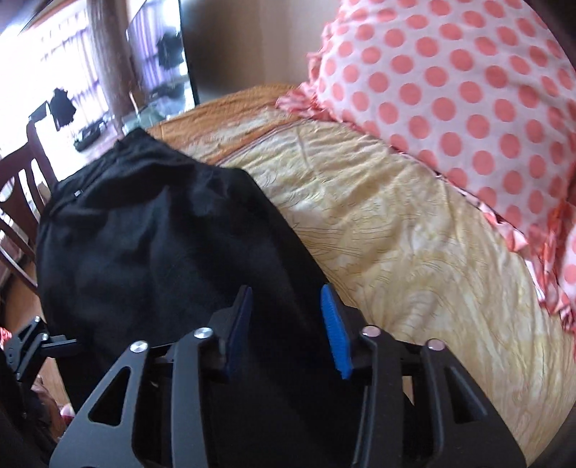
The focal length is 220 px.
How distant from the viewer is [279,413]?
0.092 metres

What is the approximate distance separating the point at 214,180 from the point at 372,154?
17.2cm

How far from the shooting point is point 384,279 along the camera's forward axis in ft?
0.478

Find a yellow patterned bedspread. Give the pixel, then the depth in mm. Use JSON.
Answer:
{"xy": [396, 234], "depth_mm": 163}

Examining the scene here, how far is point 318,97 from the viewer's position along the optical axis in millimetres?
324

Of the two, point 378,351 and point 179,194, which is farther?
point 179,194

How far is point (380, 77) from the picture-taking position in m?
0.213

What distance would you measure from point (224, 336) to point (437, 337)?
136mm

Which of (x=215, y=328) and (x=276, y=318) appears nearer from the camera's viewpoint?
(x=215, y=328)

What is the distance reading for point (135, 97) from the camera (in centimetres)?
142.0

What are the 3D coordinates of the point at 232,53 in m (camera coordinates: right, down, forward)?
(-0.177, -0.581, 0.515)

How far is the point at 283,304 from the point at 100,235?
19.1 cm

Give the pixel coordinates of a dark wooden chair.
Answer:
(21, 201)

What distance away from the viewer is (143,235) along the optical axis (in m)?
0.164

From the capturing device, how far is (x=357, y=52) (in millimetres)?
214

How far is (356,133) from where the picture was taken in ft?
0.859

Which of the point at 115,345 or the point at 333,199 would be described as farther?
the point at 333,199

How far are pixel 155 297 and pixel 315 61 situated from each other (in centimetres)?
43.0

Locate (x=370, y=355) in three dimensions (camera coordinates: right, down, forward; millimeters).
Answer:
(29, 43, 66)

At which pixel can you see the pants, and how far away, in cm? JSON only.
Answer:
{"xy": [151, 234], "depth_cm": 16.3}
